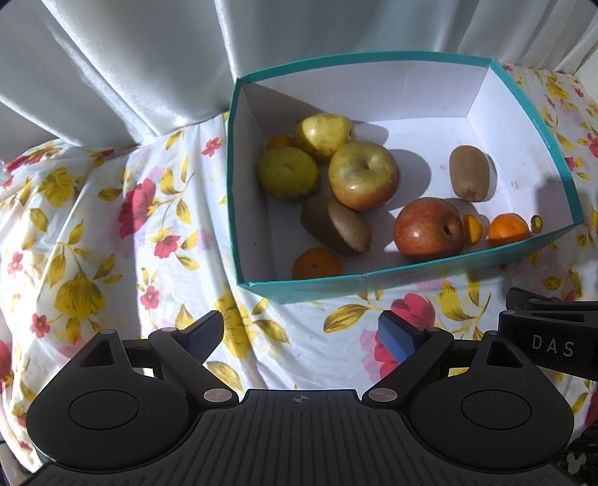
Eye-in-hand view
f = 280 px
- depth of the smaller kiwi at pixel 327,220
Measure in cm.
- 24.5 cm, roughly.
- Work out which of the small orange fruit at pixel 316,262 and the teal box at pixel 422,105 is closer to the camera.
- The small orange fruit is in front.
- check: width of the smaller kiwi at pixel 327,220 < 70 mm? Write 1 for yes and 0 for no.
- 1
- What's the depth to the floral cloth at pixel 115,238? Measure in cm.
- I'd estimate 32.9 cm.
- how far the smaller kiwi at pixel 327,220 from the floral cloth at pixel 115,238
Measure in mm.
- It's about 293 mm.
